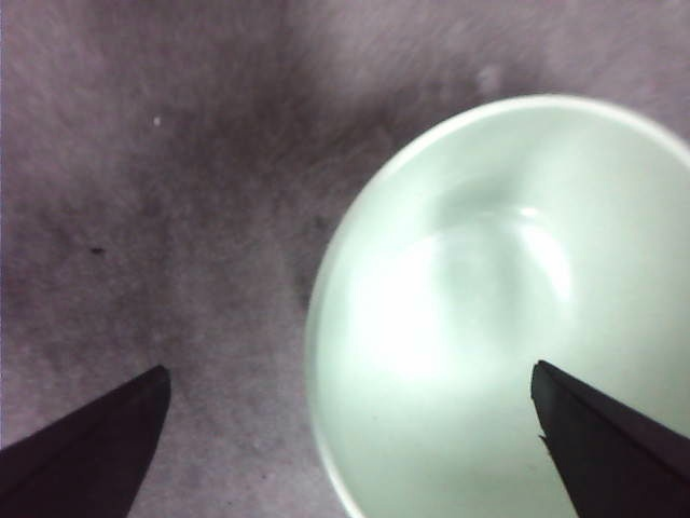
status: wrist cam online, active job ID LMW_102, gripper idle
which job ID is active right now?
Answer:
The active job ID is LMW_102.
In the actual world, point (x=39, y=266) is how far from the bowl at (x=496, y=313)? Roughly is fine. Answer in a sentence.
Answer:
The bowl at (x=496, y=313) lies at a distance from point (x=39, y=266) of about 160 mm.
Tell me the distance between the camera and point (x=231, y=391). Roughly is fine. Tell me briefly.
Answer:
Point (x=231, y=391) sits 173 mm from the camera.
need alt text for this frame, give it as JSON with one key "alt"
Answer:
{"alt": "Close-up from above of a shiny pale green bowl on a dark purplish-grey surface, with dark gripper tips at the lower edges."}
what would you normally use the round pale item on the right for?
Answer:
It's normally used for holding or serving food.
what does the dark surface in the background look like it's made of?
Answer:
It looks like a mottled stone or concrete-like material, though the blur makes it hard to be certain.
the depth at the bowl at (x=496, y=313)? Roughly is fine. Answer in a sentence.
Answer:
In camera coordinates, the bowl at (x=496, y=313) has a depth of 183 mm.
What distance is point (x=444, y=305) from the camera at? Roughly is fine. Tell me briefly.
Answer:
The image puts point (x=444, y=305) at a depth of 180 mm.
